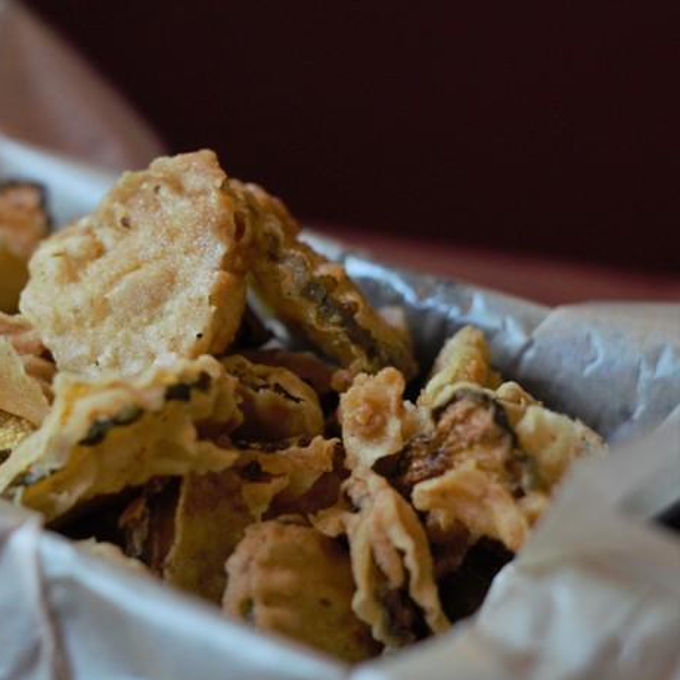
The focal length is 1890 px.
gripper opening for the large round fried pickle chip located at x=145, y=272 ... 1.9 inches
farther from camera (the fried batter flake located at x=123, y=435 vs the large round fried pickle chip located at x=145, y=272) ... the large round fried pickle chip
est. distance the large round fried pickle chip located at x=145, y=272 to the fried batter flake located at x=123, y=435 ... 2.4 inches
